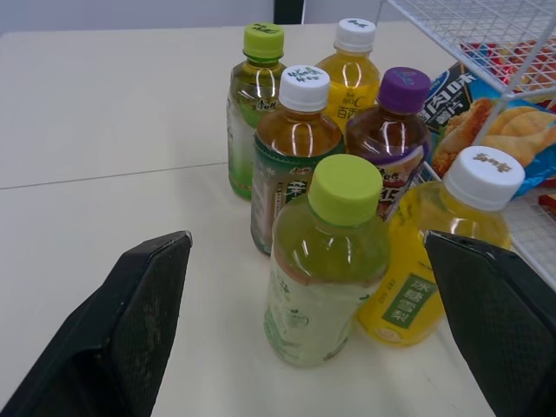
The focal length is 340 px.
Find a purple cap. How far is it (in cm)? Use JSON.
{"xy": [404, 87], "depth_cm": 20.1}
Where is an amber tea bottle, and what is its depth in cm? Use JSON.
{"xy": [296, 135], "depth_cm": 21.0}
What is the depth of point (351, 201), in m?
0.136
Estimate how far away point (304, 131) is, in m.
0.210
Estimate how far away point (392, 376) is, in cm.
22.8
